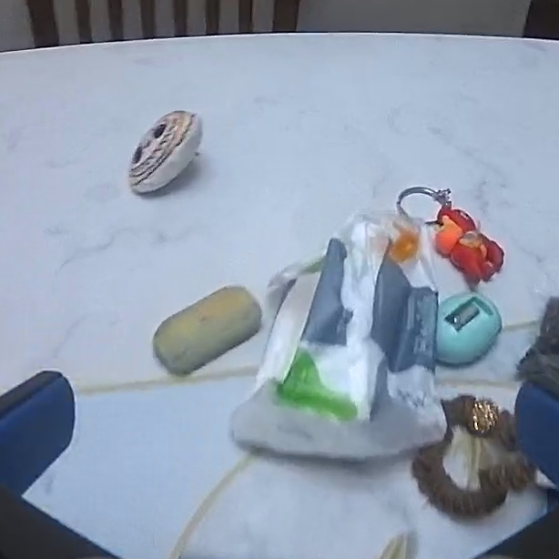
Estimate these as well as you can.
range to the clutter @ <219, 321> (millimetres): 305
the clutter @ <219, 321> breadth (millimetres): 26
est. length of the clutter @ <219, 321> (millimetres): 54
